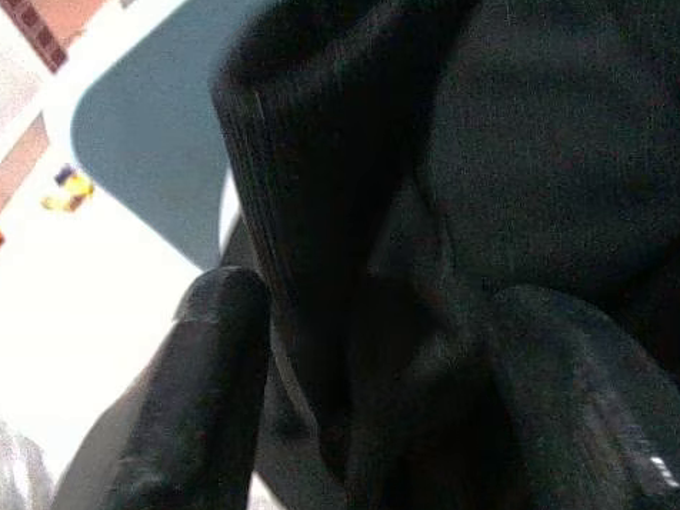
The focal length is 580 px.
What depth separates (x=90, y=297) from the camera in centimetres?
106.9

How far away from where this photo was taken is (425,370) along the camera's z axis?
0.11 m

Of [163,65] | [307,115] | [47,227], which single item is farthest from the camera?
[47,227]

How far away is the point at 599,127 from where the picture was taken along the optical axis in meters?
0.10

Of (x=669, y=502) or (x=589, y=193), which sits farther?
(x=589, y=193)

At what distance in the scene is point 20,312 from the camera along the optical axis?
1.09 meters

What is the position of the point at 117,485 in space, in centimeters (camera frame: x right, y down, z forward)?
(-2.2, 2.3, 5.6)

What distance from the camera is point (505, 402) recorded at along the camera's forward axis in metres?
0.10

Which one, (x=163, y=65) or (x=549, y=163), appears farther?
(x=163, y=65)

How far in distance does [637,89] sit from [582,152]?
0.042ft

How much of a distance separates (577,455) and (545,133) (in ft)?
0.18

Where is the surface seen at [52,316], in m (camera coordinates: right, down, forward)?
(-0.535, 0.115, 1.064)

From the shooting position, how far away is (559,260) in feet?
0.34

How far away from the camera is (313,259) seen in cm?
10.0

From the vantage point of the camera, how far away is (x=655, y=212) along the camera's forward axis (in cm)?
9.6

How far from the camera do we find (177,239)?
0.39 meters

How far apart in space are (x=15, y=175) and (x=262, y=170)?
1.39 meters

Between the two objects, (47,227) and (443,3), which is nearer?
(443,3)

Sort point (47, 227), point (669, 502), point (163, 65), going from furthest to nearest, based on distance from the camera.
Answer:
point (47, 227) > point (163, 65) > point (669, 502)

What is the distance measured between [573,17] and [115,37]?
0.31 m

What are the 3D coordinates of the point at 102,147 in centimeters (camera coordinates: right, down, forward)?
(-13.9, -6.3, 33.6)

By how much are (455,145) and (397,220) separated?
0.060ft
